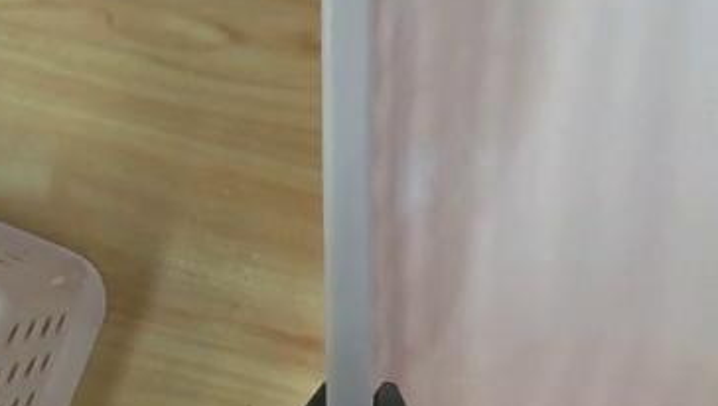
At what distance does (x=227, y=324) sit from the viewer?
0.321 metres

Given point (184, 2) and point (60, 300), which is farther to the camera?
point (184, 2)

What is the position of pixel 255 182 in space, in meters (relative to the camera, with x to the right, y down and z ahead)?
(-0.039, -0.007, 0.324)

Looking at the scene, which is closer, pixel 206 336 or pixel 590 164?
pixel 590 164

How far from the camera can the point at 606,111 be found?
20.9 centimetres

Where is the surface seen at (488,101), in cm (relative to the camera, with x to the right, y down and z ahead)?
(3.1, -2.4, 20.5)

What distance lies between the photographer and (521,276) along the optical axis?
0.206 metres

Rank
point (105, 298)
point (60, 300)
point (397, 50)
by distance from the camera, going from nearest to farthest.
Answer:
point (397, 50) < point (60, 300) < point (105, 298)

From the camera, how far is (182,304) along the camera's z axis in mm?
320

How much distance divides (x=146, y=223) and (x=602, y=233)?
0.584 feet

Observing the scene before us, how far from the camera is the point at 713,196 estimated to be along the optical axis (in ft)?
0.700

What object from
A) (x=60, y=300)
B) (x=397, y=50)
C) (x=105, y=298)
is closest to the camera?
(x=397, y=50)

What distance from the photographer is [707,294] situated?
21.3 centimetres

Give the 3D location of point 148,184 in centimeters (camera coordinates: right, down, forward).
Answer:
(-7.7, -0.6, 32.0)

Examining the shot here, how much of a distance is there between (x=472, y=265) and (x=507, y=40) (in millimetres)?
54

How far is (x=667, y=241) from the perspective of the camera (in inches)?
8.32

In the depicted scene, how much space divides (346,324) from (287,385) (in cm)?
21.5

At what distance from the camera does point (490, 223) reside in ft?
0.673

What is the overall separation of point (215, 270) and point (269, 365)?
41mm

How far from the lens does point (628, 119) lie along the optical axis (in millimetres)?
210

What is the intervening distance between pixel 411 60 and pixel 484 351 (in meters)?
0.072

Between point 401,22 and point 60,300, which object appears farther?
point 60,300

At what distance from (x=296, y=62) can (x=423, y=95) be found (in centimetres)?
13.5
